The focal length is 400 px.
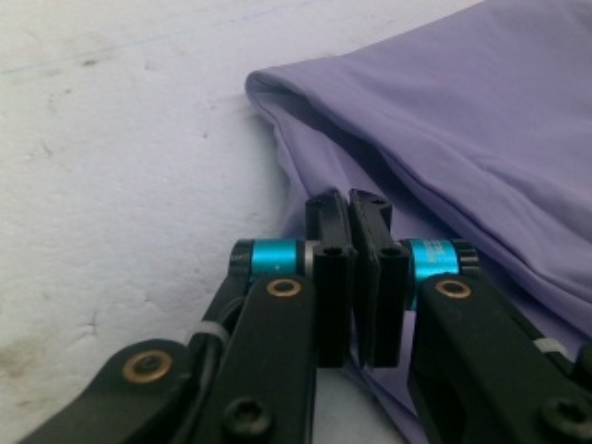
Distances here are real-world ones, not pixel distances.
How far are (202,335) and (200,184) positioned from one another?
69 millimetres

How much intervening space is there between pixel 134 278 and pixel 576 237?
0.14 meters

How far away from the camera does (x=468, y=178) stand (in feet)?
0.41

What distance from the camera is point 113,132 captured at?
0.13 m

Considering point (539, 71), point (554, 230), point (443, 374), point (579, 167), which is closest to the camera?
point (443, 374)

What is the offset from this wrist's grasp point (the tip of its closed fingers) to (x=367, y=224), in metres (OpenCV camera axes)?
(0.002, -0.007, -0.029)

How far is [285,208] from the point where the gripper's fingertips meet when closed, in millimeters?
22

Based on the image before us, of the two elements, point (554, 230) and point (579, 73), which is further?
point (579, 73)

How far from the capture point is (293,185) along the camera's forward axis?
120mm

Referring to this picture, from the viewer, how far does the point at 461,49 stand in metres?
0.19

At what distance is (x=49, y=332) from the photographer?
0.309ft

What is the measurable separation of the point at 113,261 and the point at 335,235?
61 millimetres

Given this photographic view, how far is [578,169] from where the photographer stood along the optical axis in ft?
0.54

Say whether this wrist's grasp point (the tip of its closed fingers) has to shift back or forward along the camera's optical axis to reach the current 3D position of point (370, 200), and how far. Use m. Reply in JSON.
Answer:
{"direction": "back", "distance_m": 0.019}

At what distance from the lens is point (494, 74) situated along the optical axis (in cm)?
18.8

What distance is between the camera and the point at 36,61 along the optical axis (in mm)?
136

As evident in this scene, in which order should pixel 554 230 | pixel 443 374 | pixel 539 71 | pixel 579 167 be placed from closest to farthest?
pixel 443 374 → pixel 554 230 → pixel 579 167 → pixel 539 71

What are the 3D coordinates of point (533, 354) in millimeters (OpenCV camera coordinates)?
(34, 19, 56)

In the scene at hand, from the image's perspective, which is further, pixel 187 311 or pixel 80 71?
pixel 80 71

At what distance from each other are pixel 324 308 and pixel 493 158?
0.10 metres

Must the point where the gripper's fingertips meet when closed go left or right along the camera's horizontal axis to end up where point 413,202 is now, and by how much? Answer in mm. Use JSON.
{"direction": "right", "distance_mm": 25}

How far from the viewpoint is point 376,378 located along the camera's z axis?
9.3 centimetres

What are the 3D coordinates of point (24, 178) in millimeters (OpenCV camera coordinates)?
(-75, -12, 113)

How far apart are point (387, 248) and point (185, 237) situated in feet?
0.20

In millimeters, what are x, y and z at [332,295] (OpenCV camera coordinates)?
(7, 14, 78)

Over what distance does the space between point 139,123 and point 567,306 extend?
14.1cm

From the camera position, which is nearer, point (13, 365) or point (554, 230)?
point (13, 365)
